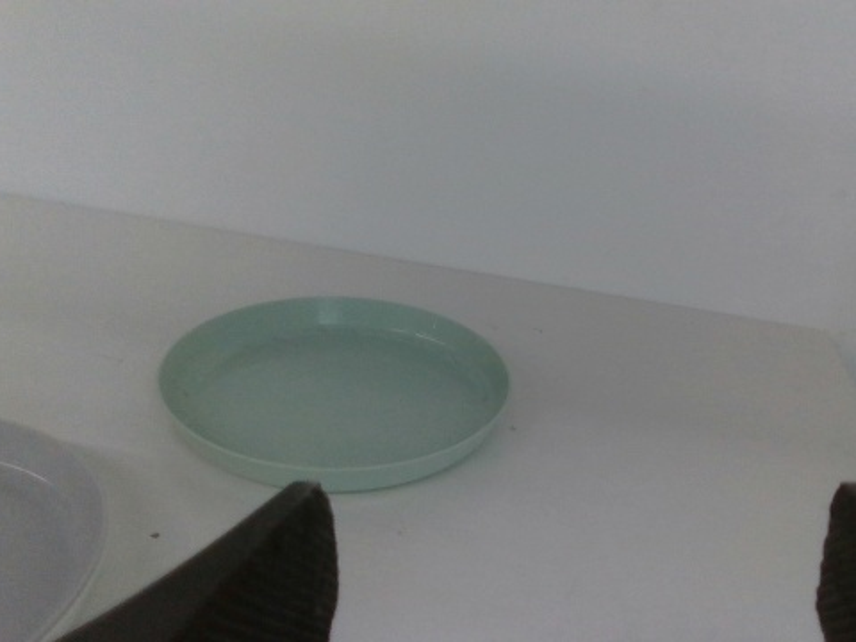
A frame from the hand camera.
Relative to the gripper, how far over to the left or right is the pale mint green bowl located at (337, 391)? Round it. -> 12 centimetres to the left
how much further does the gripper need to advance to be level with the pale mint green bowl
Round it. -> 31 centimetres
